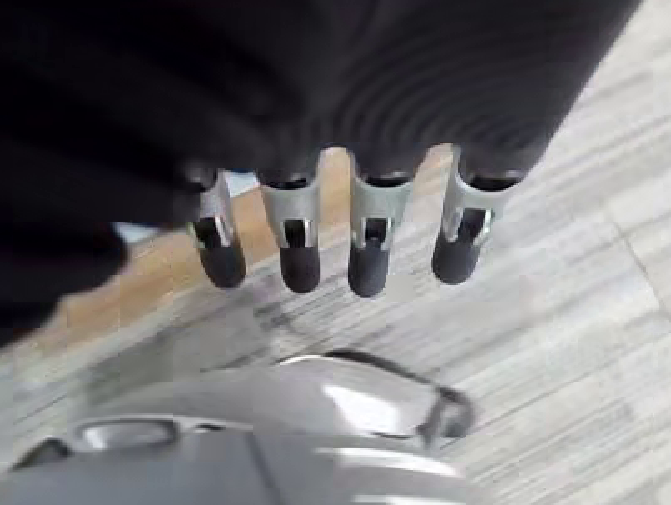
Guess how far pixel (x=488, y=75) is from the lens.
0.071 m

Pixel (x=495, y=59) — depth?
0.068 m

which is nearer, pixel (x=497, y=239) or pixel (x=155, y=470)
pixel (x=155, y=470)

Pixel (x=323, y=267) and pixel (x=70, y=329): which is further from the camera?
pixel (x=323, y=267)

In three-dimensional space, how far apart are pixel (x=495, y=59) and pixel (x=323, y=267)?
0.590 m

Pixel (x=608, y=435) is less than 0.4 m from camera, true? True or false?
false

